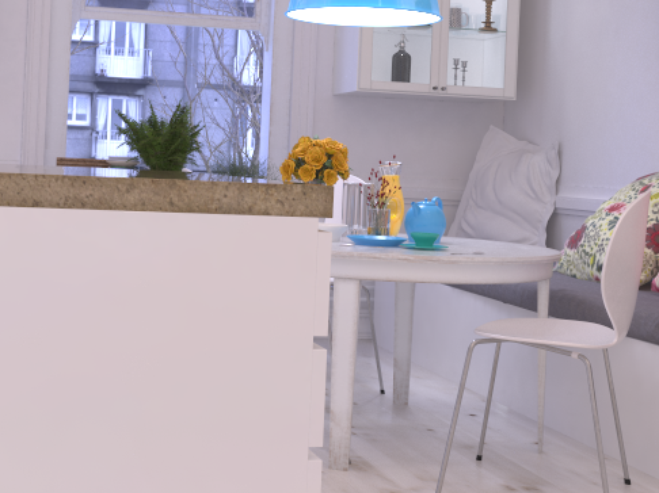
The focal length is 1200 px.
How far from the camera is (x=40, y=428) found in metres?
1.60

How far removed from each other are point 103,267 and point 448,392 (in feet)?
11.1

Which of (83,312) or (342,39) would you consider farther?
(342,39)

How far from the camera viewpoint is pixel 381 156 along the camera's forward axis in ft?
20.4

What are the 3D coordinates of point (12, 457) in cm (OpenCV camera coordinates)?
(-42, 28, 159)

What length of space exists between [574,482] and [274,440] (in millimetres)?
2054

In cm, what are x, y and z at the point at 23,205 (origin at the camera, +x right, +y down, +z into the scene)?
(-41, -5, 157)

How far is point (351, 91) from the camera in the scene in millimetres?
5818

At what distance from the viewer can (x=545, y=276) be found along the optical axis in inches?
148

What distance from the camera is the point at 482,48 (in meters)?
5.92

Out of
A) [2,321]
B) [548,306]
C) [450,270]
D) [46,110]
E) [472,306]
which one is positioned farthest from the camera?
[46,110]

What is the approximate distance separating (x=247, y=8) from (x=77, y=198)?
4.66 metres

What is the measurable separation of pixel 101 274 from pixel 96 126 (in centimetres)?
766

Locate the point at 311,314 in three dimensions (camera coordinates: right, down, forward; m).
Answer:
(-0.03, 0.10, 1.70)

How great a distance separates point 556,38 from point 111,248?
459 centimetres

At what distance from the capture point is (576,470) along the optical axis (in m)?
3.71

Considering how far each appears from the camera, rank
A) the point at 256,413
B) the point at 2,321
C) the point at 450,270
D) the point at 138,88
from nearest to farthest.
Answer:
1. the point at 2,321
2. the point at 256,413
3. the point at 450,270
4. the point at 138,88

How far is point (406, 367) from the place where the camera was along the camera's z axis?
453 cm

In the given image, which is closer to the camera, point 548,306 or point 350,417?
point 350,417

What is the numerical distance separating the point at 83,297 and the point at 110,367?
103 mm

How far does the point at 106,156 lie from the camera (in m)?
9.10

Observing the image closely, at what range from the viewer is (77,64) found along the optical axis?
8983 millimetres

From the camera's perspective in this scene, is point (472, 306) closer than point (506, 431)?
No
